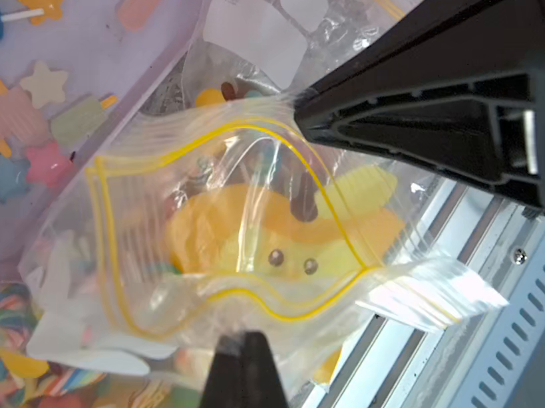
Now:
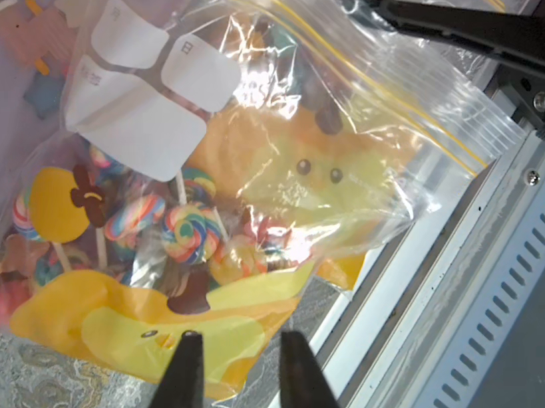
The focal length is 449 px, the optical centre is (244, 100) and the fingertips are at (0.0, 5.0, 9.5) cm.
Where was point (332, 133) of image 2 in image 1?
[307, 220]
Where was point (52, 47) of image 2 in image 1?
[16, 128]
